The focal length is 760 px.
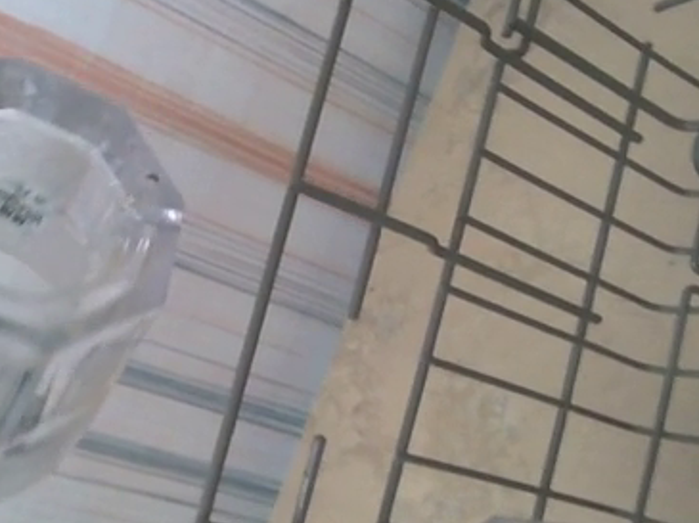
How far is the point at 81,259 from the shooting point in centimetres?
14.3

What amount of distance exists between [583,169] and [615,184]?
0.15 meters

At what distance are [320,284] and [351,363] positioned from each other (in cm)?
11.0

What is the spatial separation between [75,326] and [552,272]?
397mm

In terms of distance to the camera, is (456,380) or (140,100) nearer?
(456,380)

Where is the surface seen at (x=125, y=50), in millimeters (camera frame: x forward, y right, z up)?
(620, -186, 174)

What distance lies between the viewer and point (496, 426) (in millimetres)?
485

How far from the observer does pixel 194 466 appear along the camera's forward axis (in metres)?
0.70

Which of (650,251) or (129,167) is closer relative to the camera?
(129,167)

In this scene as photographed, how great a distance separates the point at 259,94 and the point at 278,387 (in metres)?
0.28

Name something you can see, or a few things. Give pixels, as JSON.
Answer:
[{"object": "rack wires", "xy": [428, 355]}]

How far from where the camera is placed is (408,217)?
657mm

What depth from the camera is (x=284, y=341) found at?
723 millimetres

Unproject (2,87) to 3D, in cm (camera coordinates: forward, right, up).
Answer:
(14.5, -6.9, 3.5)

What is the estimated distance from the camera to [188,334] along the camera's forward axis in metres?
0.68

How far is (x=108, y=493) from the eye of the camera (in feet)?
2.17

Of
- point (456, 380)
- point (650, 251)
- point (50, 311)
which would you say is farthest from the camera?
point (456, 380)

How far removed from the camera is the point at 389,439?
567mm
